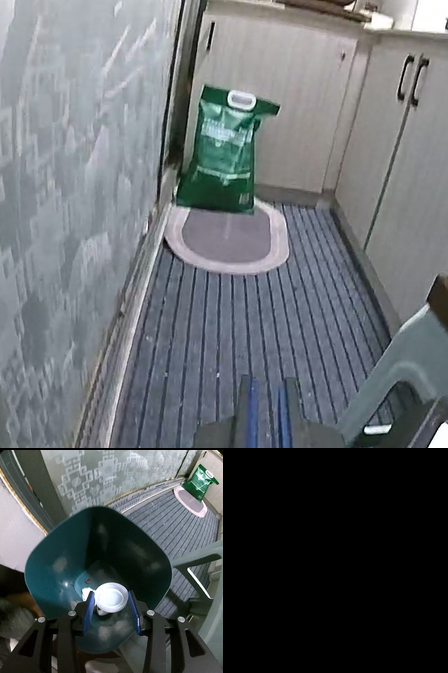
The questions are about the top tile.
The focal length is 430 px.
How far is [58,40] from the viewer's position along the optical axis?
304 millimetres

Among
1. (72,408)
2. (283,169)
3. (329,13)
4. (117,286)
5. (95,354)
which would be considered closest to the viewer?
(72,408)

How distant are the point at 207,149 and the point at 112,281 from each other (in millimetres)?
815

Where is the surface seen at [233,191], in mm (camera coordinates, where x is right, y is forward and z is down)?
(33, 1449, -110)

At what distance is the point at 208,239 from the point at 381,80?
74.4 cm

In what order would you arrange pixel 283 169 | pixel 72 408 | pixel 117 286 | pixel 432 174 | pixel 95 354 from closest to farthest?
1. pixel 72 408
2. pixel 95 354
3. pixel 117 286
4. pixel 432 174
5. pixel 283 169

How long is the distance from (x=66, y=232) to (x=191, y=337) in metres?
0.54

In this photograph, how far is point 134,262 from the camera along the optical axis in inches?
34.32

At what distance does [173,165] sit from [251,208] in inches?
12.83

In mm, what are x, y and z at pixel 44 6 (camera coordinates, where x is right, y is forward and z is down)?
(-132, 260, -161)

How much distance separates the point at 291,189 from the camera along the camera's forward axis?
1.61m

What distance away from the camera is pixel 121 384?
0.68 meters

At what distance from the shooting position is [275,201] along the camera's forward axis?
64.29 inches

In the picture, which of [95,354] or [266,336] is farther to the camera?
[266,336]

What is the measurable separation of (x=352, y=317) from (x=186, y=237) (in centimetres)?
53.6

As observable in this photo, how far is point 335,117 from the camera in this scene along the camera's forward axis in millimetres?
1471

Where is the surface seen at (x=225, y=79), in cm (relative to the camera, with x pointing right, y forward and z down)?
(-0.2, 142.0, -50.2)

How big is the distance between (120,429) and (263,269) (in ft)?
2.08

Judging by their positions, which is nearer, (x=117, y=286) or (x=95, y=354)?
(x=95, y=354)

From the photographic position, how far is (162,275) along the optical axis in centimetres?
108.2

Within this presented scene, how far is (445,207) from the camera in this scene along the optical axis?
789mm

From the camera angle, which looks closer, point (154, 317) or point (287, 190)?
point (154, 317)

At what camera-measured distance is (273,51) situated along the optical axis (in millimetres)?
1372
